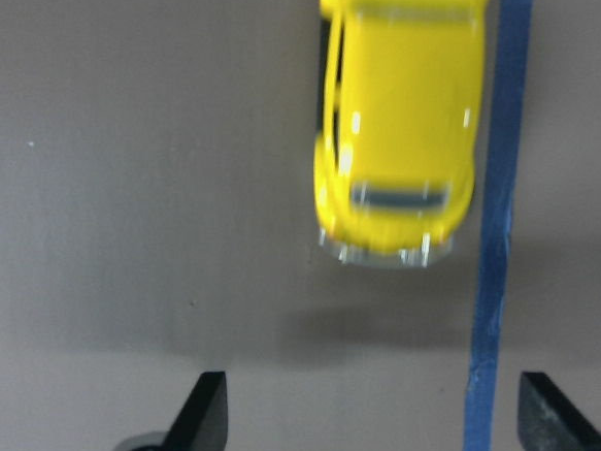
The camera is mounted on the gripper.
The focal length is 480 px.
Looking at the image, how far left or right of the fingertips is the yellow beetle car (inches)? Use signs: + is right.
0.2
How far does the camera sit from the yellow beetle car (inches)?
4.8
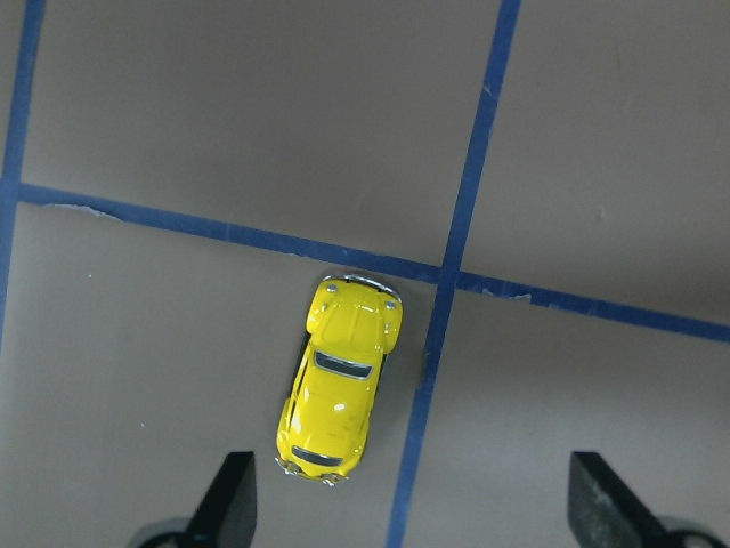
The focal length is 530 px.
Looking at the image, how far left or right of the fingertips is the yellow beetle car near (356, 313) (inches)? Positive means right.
-0.7
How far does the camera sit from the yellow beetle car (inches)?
10.0
